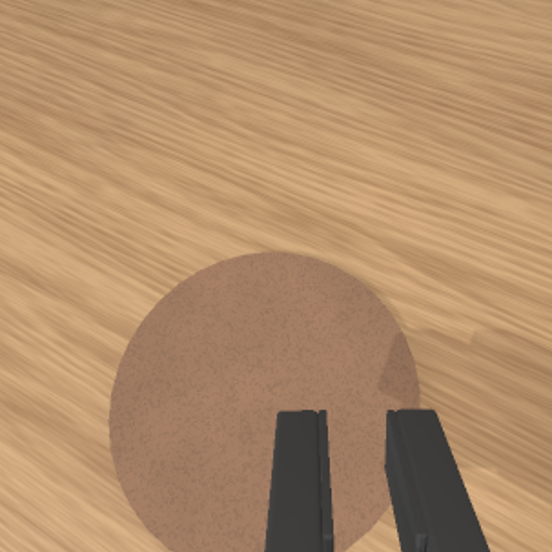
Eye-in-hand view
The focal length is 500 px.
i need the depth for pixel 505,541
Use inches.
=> Somewhere near 6 inches.
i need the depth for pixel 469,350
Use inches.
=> Somewhere near 7 inches.
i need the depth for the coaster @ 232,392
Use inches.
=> Somewhere near 7 inches.
